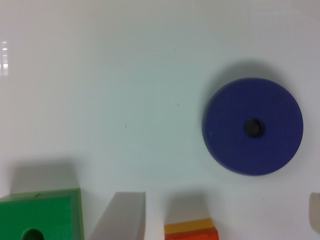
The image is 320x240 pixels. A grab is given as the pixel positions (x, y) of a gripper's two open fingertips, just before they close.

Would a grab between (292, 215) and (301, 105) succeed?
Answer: No

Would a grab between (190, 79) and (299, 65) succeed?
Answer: No

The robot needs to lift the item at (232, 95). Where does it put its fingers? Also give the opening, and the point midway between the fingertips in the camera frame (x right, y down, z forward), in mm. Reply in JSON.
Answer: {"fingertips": [[245, 181], [253, 72]], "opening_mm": 90, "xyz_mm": [73, 6, 253]}

